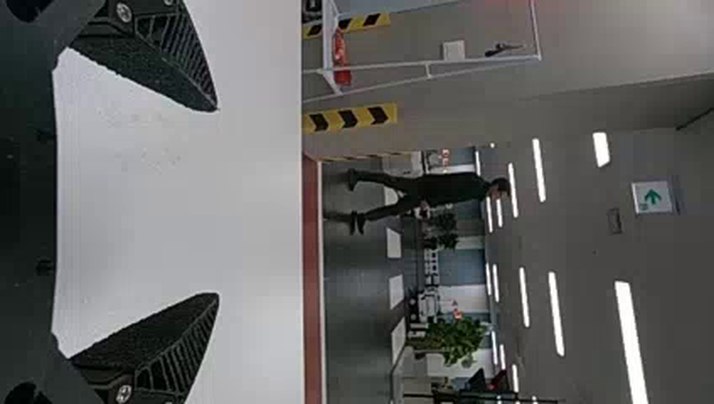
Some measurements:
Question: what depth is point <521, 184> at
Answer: 308.4 in

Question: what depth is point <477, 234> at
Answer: 429.6 in

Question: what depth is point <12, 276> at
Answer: 3.7 in

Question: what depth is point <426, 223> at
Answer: 441.5 in

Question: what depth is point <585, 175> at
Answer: 170.3 in

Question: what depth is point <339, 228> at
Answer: 146.2 in

